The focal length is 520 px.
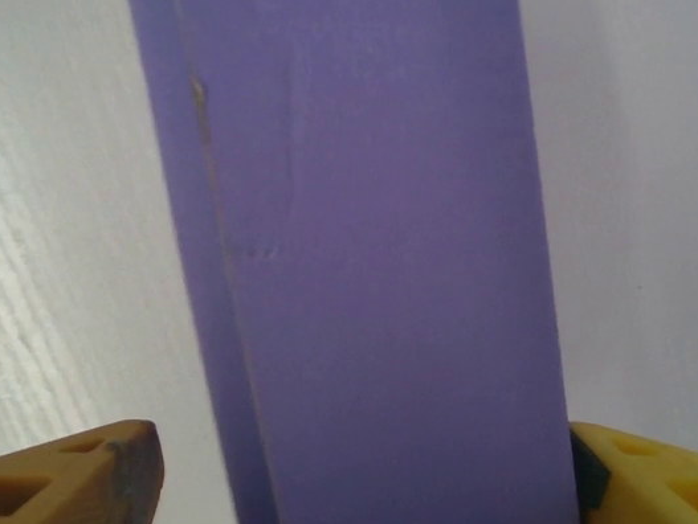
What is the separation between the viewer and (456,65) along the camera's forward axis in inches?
2.57

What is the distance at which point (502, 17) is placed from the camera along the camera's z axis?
6.6cm

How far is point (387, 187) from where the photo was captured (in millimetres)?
66

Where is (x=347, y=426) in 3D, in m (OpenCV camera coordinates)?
(0.000, 0.021, 0.067)

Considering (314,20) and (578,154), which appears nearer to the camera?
(314,20)

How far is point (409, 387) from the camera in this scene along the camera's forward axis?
0.223 ft

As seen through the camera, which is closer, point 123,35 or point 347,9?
point 347,9

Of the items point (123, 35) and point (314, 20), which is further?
point (123, 35)

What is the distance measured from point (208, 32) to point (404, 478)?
0.062m

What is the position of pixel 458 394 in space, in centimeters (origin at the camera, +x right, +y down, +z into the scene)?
(1.5, 1.8, 6.9)

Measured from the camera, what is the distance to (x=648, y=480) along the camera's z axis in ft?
0.226

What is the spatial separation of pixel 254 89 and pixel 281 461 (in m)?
0.047

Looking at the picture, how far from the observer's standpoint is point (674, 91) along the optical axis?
174 millimetres

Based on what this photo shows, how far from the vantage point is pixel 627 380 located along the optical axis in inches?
7.33

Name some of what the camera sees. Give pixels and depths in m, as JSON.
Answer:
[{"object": "box", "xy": [374, 267], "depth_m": 0.066}]

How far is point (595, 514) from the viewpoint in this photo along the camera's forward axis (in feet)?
0.245

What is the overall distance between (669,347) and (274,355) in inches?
6.93

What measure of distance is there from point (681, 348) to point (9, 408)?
22.9 cm
